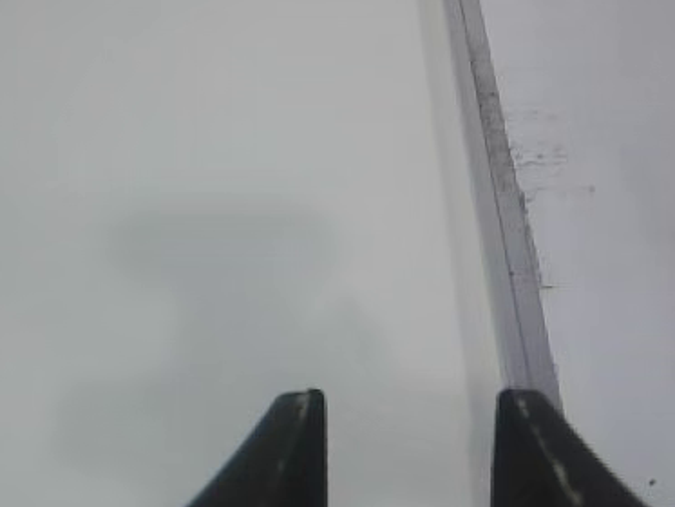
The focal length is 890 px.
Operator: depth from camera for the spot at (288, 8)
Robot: The camera is 489 millimetres from the spot at (288, 8).
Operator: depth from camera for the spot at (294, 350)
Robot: The camera is 361 millimetres from the spot at (294, 350).
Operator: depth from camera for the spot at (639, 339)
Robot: The camera is 342 millimetres from the spot at (639, 339).
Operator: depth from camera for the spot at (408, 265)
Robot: The camera is 381 millimetres from the spot at (408, 265).
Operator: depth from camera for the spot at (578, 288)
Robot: The camera is 359 millimetres from the spot at (578, 288).
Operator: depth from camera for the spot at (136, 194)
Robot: The camera is 417 millimetres from the spot at (136, 194).
